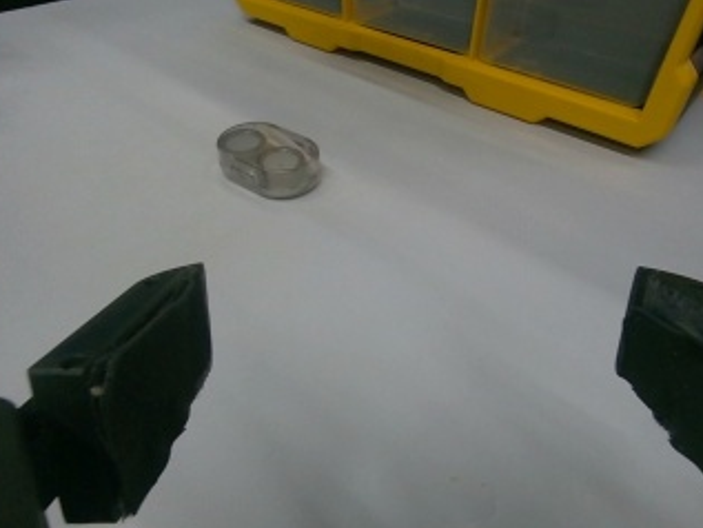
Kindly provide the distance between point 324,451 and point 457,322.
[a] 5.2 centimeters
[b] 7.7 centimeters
b
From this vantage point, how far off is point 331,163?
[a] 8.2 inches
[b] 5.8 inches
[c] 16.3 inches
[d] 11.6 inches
d
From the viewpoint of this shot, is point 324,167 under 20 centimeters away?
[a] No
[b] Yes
a
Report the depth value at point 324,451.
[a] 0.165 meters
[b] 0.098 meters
a
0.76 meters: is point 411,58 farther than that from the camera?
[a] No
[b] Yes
a
